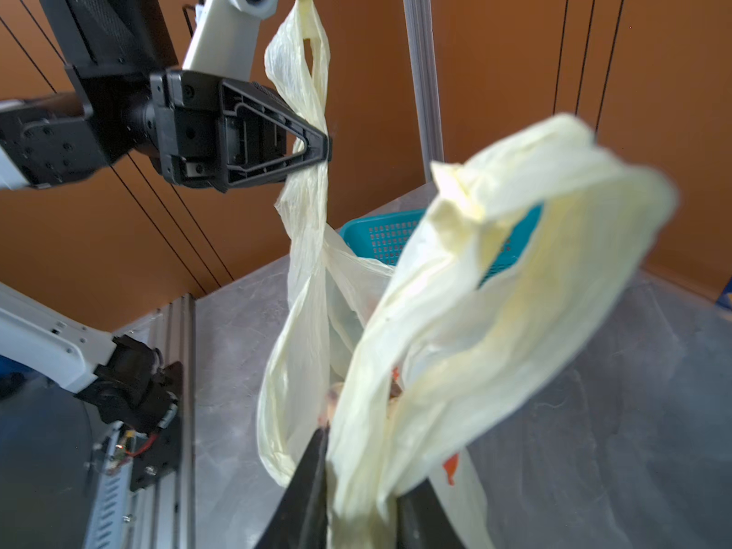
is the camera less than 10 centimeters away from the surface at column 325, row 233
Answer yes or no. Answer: No
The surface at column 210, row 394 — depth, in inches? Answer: 20.7 inches
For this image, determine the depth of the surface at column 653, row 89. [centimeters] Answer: 39.8 centimeters
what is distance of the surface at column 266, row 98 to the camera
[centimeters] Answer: 19.9 centimeters
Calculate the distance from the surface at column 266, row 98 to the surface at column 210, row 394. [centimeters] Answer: 48.6 centimeters
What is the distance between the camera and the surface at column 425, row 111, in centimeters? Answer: 78.4 centimeters
